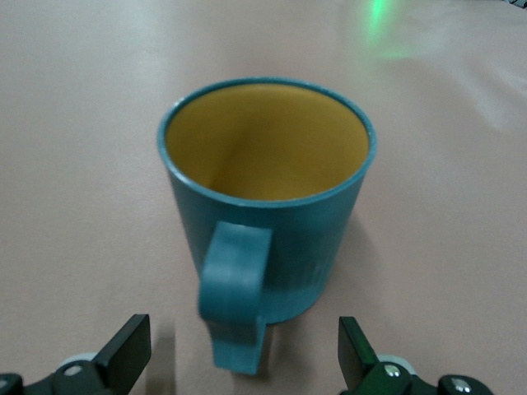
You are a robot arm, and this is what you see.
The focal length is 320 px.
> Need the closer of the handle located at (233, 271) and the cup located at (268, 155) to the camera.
the handle
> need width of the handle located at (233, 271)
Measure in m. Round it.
0.02 m
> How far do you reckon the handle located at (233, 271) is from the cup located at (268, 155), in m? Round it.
0.09 m
